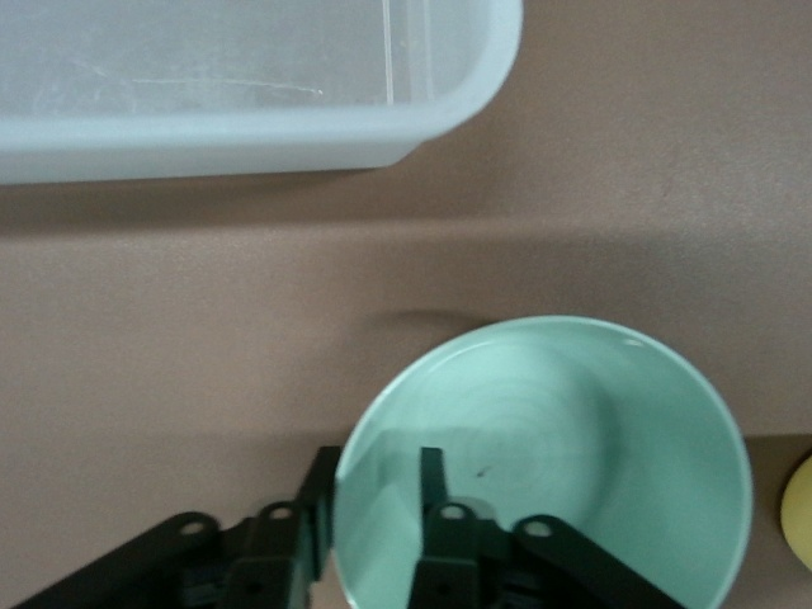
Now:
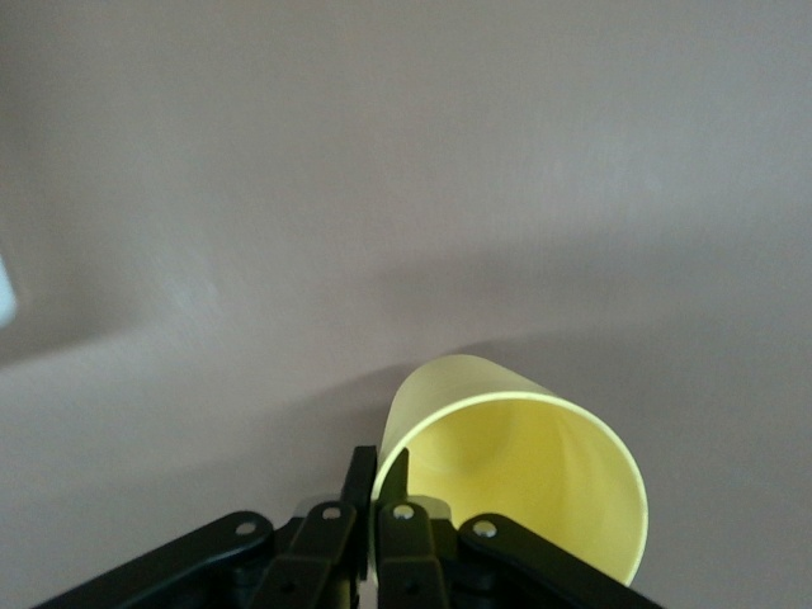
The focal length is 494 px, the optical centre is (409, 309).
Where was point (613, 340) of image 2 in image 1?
out of view
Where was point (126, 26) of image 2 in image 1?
out of view
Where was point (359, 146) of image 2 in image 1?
out of view
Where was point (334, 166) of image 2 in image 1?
out of view
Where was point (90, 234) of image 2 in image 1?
[535, 78]
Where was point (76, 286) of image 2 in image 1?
[497, 143]
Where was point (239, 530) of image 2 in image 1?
on the gripper
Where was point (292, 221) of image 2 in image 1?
[786, 129]
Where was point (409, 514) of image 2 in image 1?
on the gripper
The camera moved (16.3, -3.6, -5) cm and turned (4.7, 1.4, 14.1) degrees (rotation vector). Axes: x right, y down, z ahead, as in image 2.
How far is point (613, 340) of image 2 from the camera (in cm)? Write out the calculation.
Match in image 1: out of view, so can't triangulate
Depth ≈ 24.4 cm
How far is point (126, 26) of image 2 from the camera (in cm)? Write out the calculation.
Match in image 1: out of view, so can't triangulate
Depth ≈ 21.5 cm
